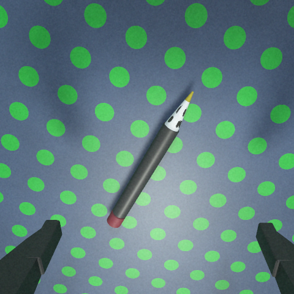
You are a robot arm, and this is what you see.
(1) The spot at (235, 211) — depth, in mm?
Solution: The depth is 161 millimeters.
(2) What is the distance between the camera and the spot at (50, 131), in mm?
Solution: 149 millimeters or so.
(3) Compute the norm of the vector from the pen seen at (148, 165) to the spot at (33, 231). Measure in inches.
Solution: Around 3.7 inches, point to point.
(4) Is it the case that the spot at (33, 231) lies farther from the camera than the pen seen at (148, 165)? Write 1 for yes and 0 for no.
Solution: 1
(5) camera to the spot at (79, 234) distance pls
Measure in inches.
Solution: Roughly 7.0 inches from the viewpoint.
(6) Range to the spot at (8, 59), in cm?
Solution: It's roughly 13.5 centimeters from the lens.
